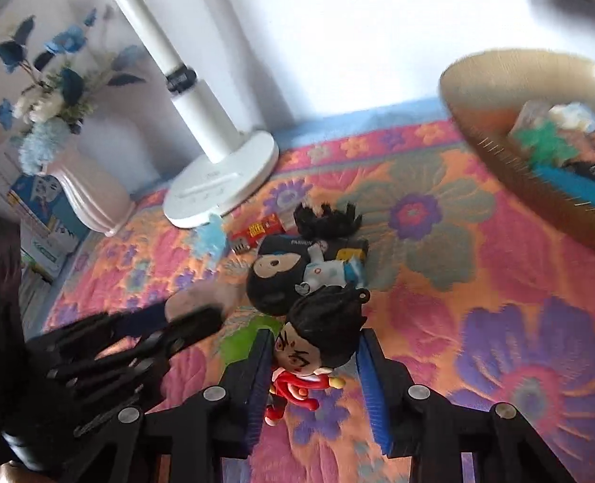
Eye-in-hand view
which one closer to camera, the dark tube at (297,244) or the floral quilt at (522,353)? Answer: the floral quilt
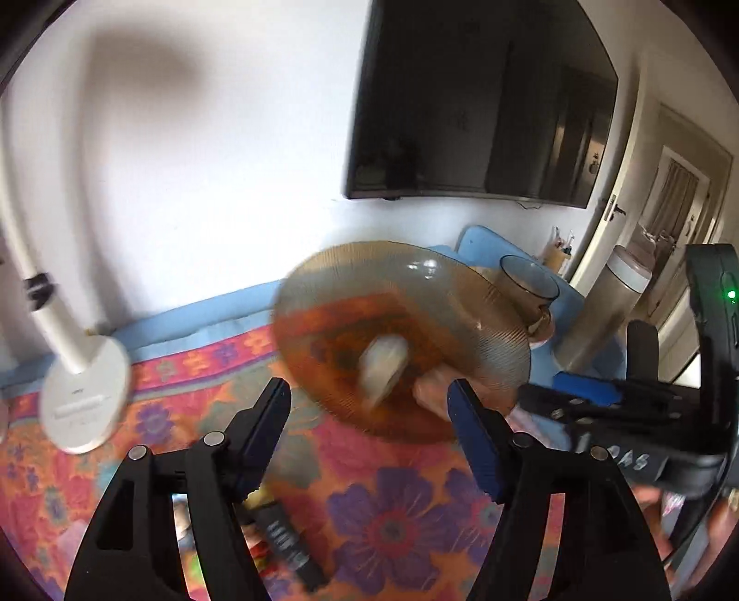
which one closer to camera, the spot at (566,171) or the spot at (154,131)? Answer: the spot at (154,131)
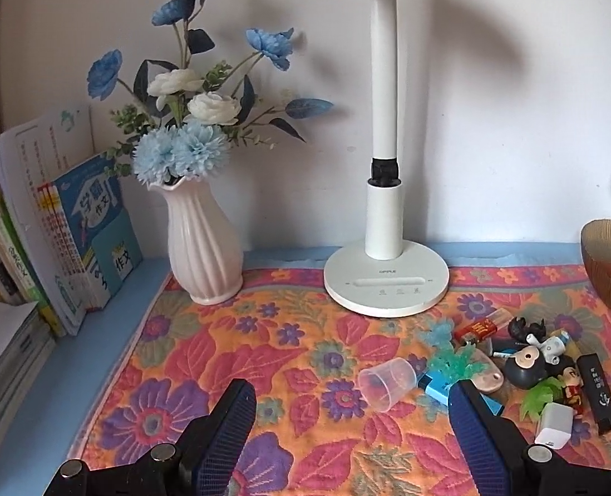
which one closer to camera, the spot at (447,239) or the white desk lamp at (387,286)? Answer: the white desk lamp at (387,286)
